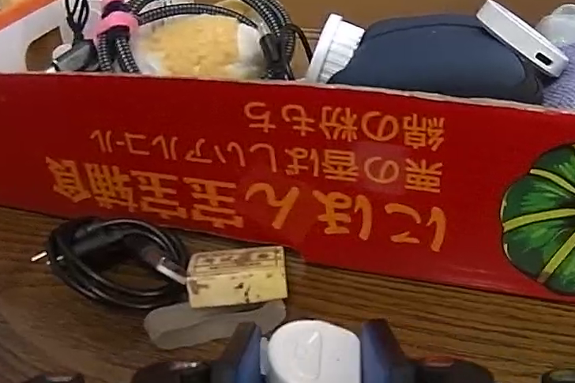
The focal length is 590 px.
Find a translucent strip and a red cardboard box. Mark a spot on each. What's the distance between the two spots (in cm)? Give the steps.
Translucent strip: pixel (193, 328), depth ≈ 18.0 cm
Red cardboard box: pixel (312, 174), depth ≈ 18.2 cm
Offset across the image ≈ 6.1 cm
Depth offset = 18.2 - 18.0 = 0.2 cm
Total distance = sqrt(offset across the image^2 + depth offset^2) = sqrt(6.1^2 + 0.2^2) = 6.1 cm
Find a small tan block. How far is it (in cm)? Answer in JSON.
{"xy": [237, 278], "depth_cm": 18.3}
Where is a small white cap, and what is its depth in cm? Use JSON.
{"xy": [312, 363], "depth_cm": 12.9}
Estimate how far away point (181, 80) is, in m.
0.17
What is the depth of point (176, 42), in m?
0.25
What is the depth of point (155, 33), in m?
0.26
